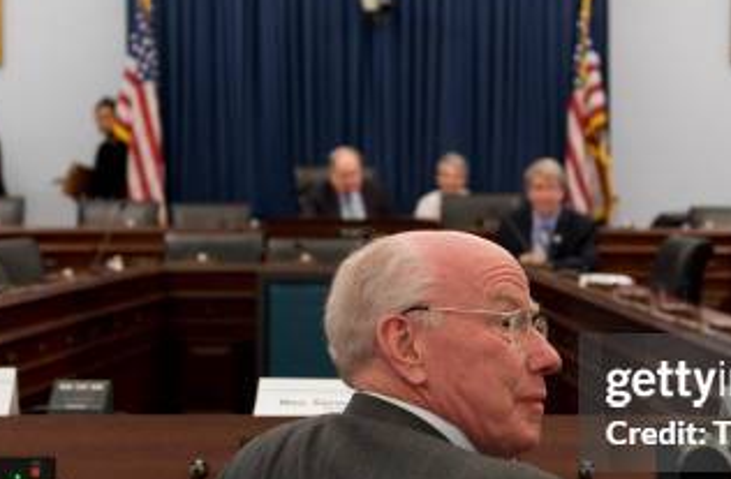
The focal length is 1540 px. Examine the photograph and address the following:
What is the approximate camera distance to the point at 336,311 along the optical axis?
181 cm

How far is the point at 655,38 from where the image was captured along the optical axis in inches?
519

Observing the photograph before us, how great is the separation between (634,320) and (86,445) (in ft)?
9.69

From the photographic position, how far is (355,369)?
1.76 m

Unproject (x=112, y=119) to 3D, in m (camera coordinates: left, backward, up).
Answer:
(2.07, -12.78, 0.99)

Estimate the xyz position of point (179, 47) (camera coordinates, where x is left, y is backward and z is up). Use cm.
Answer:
(154, -1290, 159)

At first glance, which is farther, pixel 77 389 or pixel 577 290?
pixel 577 290

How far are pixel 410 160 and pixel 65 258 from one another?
134 inches

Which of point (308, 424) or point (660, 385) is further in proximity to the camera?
point (660, 385)

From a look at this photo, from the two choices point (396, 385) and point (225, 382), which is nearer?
point (396, 385)

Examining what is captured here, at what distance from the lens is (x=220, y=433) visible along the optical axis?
287cm

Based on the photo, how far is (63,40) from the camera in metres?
13.4

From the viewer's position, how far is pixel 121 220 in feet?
36.3

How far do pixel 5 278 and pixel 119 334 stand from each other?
2.41 feet

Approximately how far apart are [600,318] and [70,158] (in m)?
8.30

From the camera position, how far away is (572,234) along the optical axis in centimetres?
840

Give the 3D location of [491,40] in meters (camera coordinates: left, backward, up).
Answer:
(-1.06, -12.88, 1.67)

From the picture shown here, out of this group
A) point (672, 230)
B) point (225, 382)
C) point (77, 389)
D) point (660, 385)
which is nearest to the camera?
point (660, 385)

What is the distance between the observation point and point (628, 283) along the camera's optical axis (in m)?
6.95

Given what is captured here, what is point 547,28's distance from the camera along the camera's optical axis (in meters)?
12.8

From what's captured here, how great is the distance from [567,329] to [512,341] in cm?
495

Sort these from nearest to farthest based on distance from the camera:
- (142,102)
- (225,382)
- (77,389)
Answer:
(77,389) → (225,382) → (142,102)

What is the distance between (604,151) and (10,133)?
513 cm
